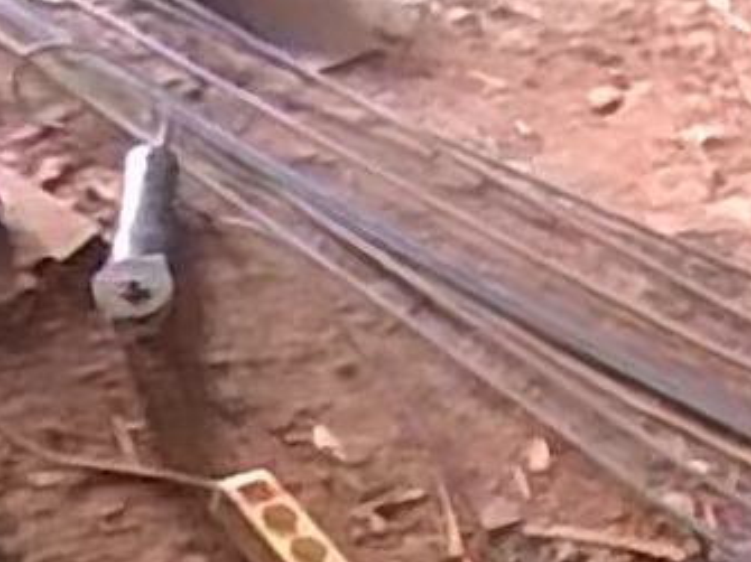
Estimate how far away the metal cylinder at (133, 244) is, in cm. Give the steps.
Opposite edges: (138, 144), (131, 325)
Actual size ≈ 18.3 cm
Apparent size = √((138 - 131)² + (325 - 144)²) = 181 px
Focal length ≈ 1740 px
Depth = focal length · actual size / apparent size = 1740 · 18.3 / 181 = 175.9 cm
